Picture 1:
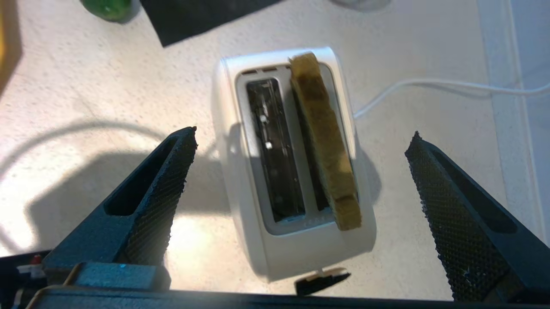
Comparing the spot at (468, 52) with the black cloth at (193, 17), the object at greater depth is the spot at (468, 52).
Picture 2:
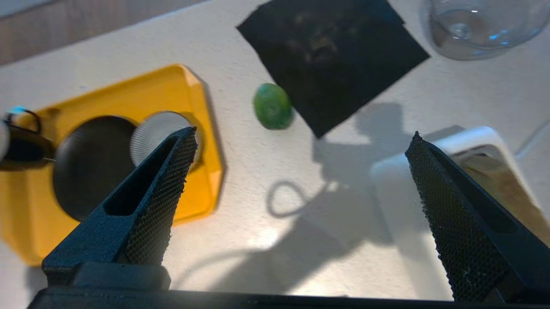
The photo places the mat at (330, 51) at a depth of 48.8 centimetres.
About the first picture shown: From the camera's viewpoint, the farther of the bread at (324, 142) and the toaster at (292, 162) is the toaster.
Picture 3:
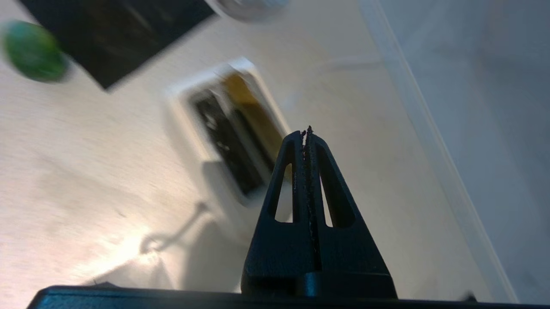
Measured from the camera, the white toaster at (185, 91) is 31.2 centimetres away.
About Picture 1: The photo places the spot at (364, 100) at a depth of 45.7 centimetres.
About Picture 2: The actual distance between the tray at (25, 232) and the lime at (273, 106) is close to 51.3 centimetres.
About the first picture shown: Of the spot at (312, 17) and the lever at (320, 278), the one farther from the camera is the spot at (312, 17).
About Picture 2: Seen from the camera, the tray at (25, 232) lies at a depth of 51.4 centimetres.
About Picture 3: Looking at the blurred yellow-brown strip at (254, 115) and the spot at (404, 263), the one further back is the spot at (404, 263).
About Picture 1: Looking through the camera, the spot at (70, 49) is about 35.7 centimetres away.
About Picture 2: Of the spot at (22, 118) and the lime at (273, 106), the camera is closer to the lime at (273, 106).
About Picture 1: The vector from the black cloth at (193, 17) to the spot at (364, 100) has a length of 28.9 centimetres.
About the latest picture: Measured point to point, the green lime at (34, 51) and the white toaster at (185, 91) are 22.8 centimetres apart.
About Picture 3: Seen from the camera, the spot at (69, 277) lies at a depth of 36.4 centimetres.
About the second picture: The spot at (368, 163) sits 44.7 centimetres from the camera.
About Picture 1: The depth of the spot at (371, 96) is 46.0 centimetres.
